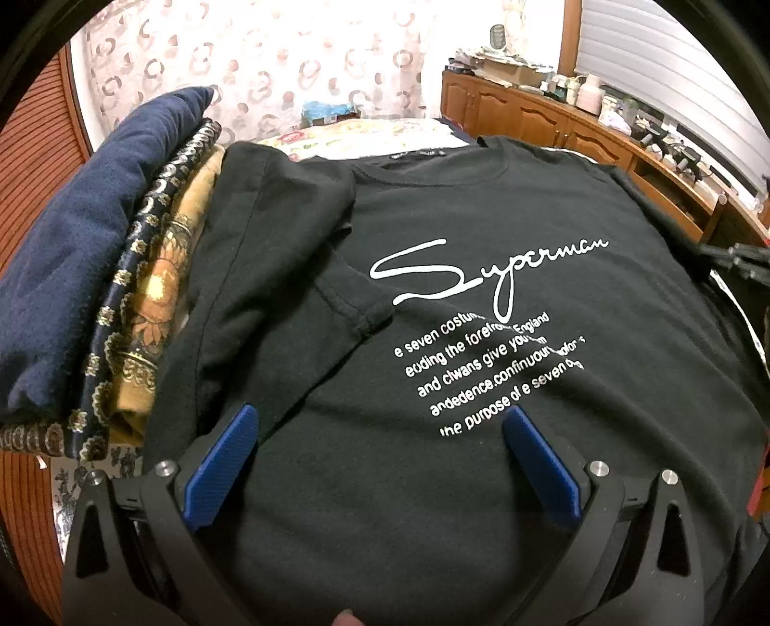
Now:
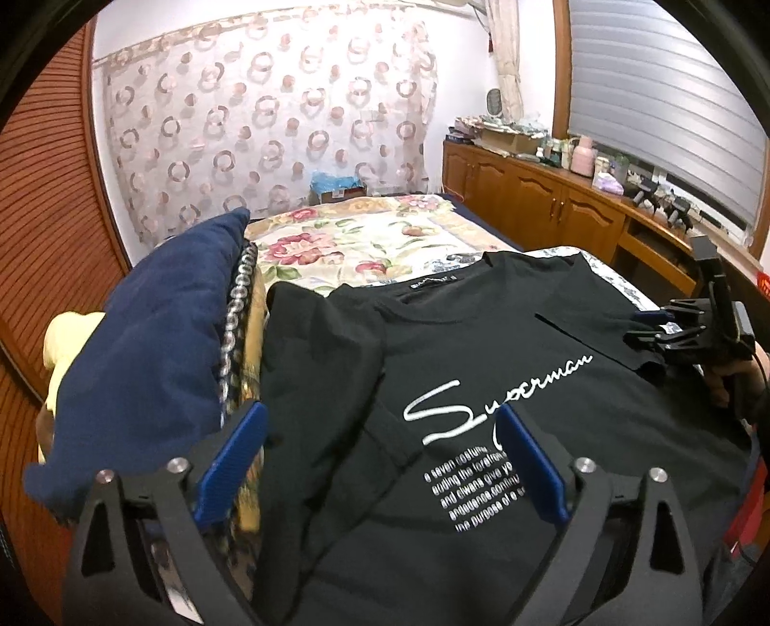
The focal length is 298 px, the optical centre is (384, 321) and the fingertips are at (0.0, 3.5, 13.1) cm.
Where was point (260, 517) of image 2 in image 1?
[153, 398]
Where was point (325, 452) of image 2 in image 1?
[244, 302]
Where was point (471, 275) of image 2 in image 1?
[463, 151]
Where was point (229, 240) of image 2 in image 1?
[183, 105]
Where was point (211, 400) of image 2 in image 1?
[117, 234]
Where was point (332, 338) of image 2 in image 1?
[283, 182]
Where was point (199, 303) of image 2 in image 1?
[131, 145]
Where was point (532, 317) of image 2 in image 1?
[538, 194]
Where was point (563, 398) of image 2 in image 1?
[579, 276]
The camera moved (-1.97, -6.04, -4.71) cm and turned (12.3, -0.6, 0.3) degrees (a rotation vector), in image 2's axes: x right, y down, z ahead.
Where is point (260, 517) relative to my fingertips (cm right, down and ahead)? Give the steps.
In image 1: (153, 398)
Lens distortion: too large to triangulate
Depth ≈ 11.9 cm
Right of the camera ≈ -6.4 cm
Down from the camera ≈ 10.1 cm
From the fingertips = (right, down, depth) - fingertips = (-6.4, 10.1, 11.9) - (0.0, 3.5, 13.1) = (-6.4, 6.6, -1.2) cm
Would closing now pinch that exact spot? no
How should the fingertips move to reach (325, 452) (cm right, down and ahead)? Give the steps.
In image 1: (244, 302)
Lens distortion: too large to triangulate
Depth ≈ 16.6 cm
Right of the camera ≈ -3.6 cm
Down from the camera ≈ 8.0 cm
From the fingertips = (right, down, depth) - fingertips = (-3.6, 8.0, 16.6) - (0.0, 3.5, 13.1) = (-3.6, 4.5, 3.5) cm
Would closing now pinch that exact spot? no
